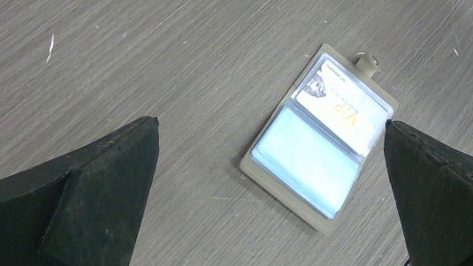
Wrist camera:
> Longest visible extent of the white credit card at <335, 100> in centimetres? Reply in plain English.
It's about 9.2 cm long.
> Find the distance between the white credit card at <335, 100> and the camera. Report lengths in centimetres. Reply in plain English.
The depth is 37.7 cm.
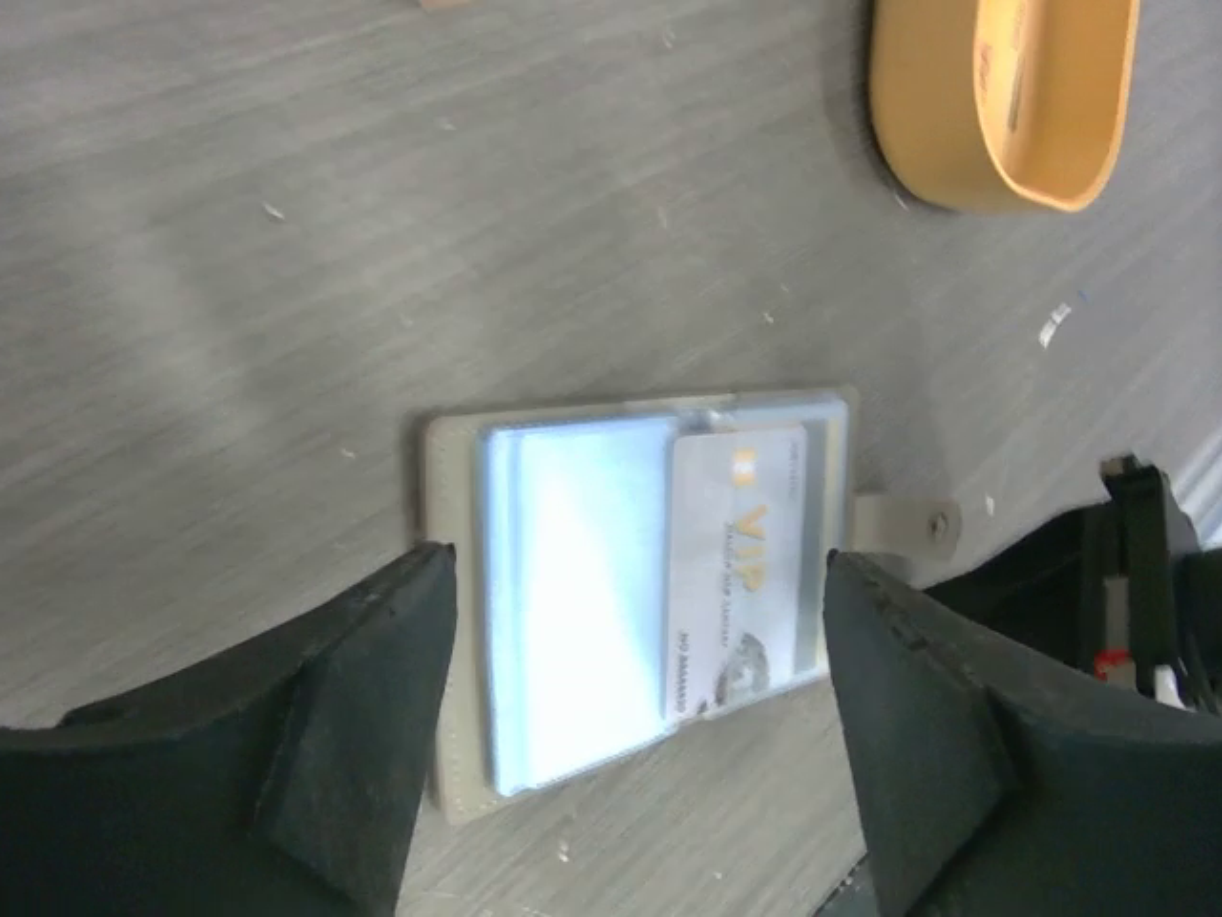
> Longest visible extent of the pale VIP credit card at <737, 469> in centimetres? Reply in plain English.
It's about 8.5 cm long.
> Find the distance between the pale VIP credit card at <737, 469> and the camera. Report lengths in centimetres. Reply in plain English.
The depth is 24.4 cm.
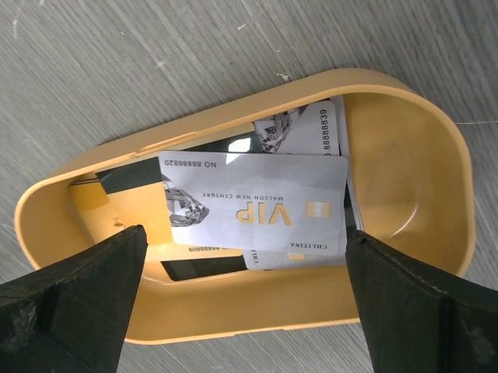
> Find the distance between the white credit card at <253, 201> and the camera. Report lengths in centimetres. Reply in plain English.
The depth is 16.3 cm.
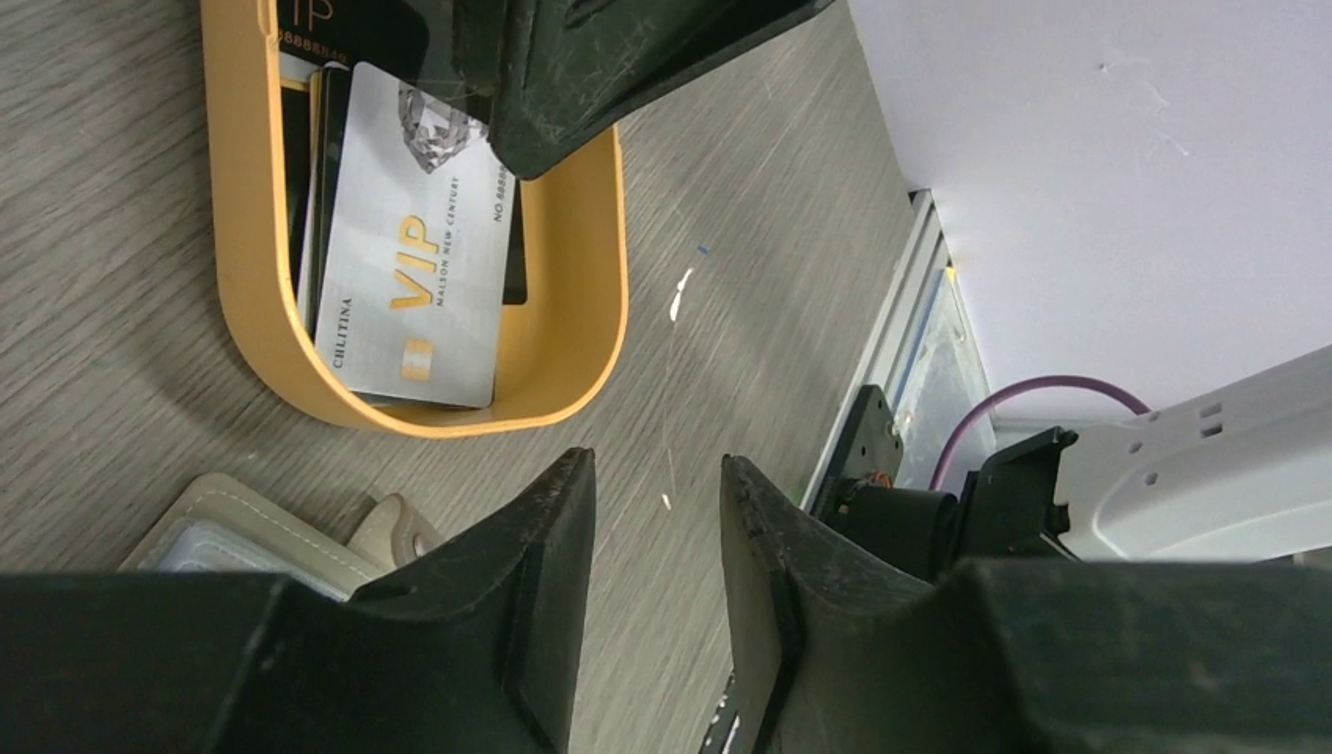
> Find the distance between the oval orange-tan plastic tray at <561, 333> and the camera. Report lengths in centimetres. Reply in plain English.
The depth is 21.5 cm.
